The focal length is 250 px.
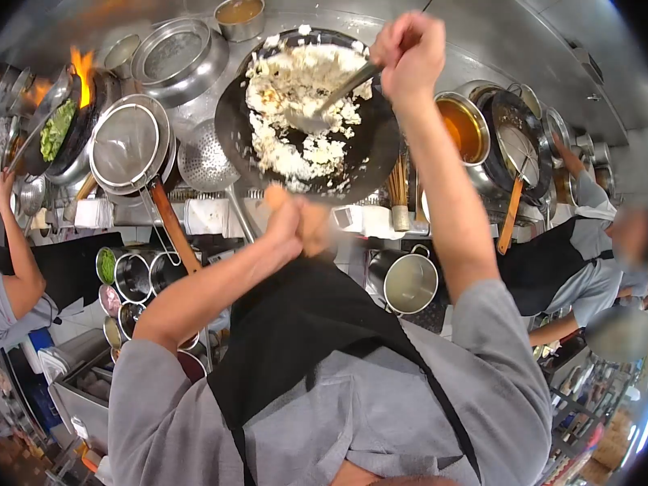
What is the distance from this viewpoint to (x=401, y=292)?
111.6cm

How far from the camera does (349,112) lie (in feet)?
2.08

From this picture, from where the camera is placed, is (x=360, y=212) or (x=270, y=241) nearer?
(x=270, y=241)

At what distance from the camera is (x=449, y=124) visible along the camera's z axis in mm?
678

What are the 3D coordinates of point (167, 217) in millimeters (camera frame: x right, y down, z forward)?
(-390, -65, 532)

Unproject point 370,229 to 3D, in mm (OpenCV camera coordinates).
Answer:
(145, -43, 772)

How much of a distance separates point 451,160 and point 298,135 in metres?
0.46

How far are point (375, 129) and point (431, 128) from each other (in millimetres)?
421

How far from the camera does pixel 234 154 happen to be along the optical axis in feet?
1.63

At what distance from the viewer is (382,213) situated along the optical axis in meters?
0.77

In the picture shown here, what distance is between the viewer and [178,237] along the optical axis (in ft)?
1.70

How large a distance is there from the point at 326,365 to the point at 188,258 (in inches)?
16.83

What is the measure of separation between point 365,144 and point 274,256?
1.412ft

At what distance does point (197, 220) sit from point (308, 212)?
0.44 metres

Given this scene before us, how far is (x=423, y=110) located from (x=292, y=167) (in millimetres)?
400

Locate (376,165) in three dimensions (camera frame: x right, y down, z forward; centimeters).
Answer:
(12.8, -18.9, 57.9)

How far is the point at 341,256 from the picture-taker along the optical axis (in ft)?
5.06

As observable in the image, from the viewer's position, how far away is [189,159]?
674 millimetres

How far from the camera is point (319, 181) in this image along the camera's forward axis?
23.23 inches
